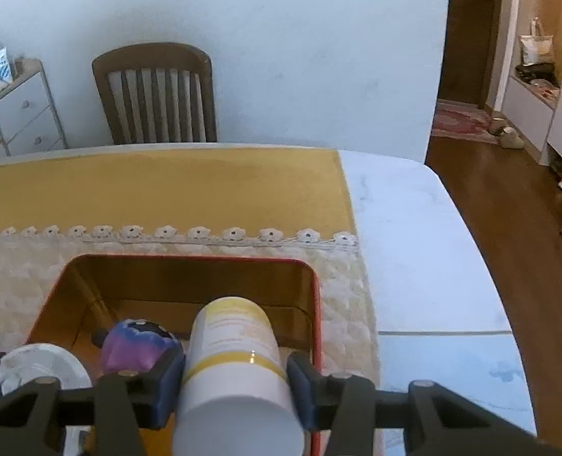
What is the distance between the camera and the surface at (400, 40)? ~98.8 centimeters
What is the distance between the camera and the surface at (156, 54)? ~93.8 centimeters
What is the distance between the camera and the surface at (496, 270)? ~135.0 centimeters
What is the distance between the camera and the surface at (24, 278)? ~31.0 centimeters
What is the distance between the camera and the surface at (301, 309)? ~26.0 centimeters
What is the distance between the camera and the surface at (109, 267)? ~25.4 centimeters
